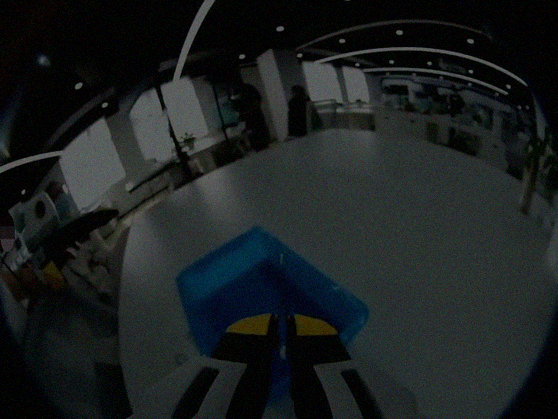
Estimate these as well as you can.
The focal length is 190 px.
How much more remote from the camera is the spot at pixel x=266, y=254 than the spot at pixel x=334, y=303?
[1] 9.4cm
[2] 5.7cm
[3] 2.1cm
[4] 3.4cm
1
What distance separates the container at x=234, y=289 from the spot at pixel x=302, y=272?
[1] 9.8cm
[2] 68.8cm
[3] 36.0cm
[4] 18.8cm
1
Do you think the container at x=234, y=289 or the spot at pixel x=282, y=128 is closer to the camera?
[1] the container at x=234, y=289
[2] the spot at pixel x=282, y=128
1
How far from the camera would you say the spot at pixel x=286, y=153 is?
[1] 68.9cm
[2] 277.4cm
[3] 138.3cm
1
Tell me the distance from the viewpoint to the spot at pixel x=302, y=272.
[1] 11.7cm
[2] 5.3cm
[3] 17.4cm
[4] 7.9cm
3
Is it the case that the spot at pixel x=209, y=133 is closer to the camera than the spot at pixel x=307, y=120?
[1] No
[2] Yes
1
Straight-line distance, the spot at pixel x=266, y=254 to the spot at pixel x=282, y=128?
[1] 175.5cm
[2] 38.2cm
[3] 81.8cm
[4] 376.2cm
4
